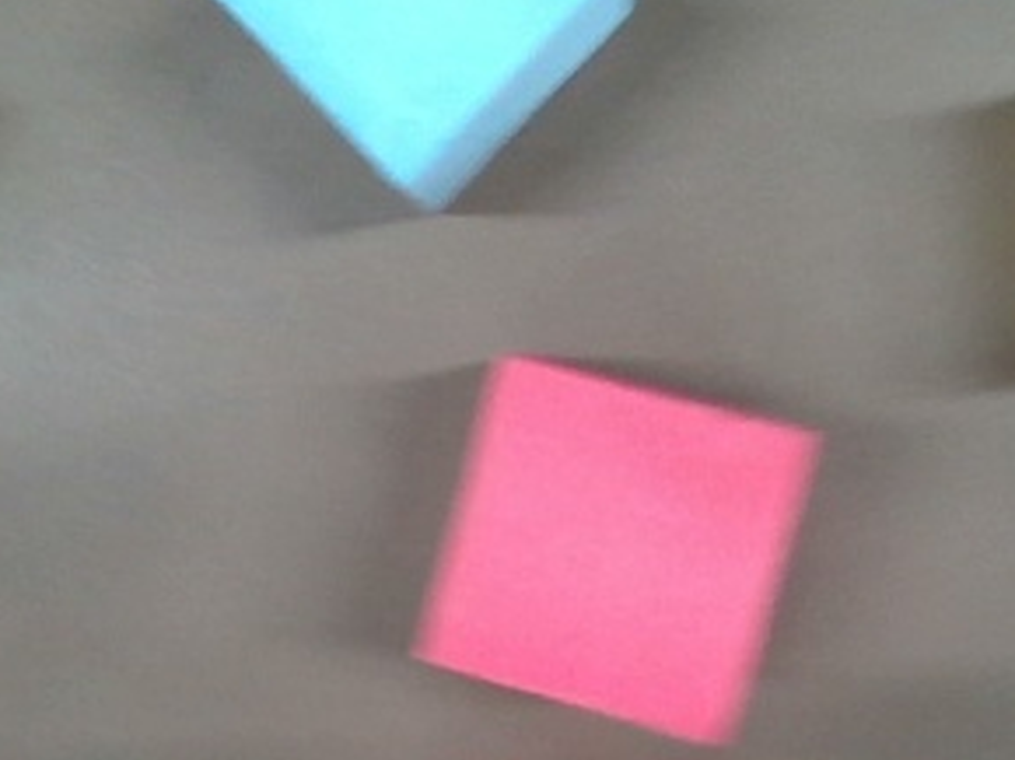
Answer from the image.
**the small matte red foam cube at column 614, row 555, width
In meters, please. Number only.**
0.061

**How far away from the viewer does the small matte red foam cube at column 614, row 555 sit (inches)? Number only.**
10.0

